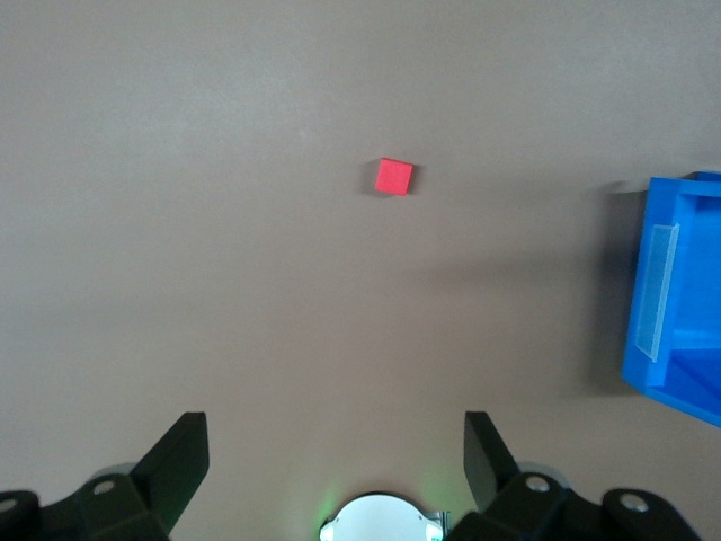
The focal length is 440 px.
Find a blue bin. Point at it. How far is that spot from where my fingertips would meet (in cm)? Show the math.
Where the fingertips would meet: at (336, 440), depth ~ 16.4 cm
Blue bin: at (671, 361), depth ~ 53.0 cm
Forward = object depth - fingertip depth = 53.0 - 16.4 = 36.6 cm
Right of the fingertips ~ 38.8 cm
Down from the fingertips ~ 4.3 cm
Straight-line distance = sqrt(forward**2 + right**2 + down**2) = sqrt(36.6**2 + 38.8**2 + 4.3**2) = 53.5 cm
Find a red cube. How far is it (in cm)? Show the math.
Pixel: (394, 174)
Opposite edges: (377, 173), (409, 180)
Apparent span = sqrt((409 - 377)**2 + (180 - 173)**2) = 33 px
Physical span ~ 3.6 cm
Depth = focal length * physical span / apparent span = 440 * 3.6 / 33 = 48.0 cm
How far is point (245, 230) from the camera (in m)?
0.54
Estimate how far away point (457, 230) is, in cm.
52.4
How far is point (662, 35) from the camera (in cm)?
45.1
